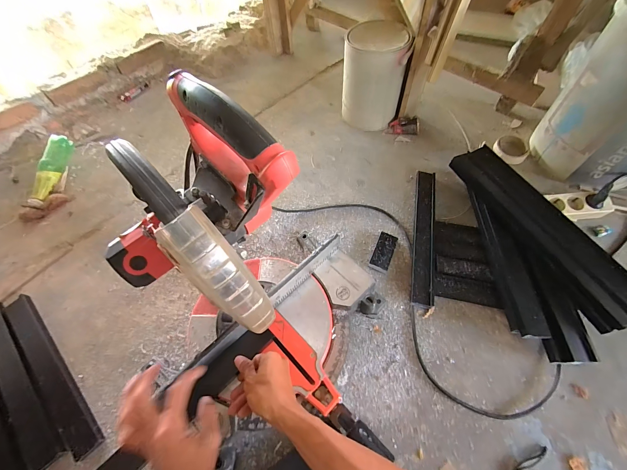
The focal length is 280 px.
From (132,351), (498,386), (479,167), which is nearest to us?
(498,386)

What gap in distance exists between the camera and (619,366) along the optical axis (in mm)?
536

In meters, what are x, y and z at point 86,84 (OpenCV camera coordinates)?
(-0.725, -0.481, 0.909)

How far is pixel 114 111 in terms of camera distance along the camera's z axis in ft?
3.131

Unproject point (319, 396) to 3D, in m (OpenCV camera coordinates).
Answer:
(0.011, 0.274, 0.482)

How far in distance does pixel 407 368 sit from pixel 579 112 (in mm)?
696

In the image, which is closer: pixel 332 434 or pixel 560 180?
pixel 332 434

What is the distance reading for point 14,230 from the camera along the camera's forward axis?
724mm

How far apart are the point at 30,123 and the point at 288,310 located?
0.989m

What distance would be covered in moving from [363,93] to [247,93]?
1.351 feet

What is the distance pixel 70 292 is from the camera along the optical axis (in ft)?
2.159

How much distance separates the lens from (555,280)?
55.8cm

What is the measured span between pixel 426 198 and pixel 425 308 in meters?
0.287

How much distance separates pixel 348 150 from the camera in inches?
33.46

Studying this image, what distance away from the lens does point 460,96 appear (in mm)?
920

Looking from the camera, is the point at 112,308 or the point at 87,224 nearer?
the point at 112,308

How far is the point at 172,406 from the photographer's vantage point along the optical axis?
35.0 cm

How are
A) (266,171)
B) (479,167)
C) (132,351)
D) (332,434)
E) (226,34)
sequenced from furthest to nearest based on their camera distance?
(226,34), (479,167), (132,351), (332,434), (266,171)

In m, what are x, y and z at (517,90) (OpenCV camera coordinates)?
(0.576, -0.407, 0.801)

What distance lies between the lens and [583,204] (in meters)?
0.666

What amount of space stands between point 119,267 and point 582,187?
3.440 feet

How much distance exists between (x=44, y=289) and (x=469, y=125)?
1.220 meters
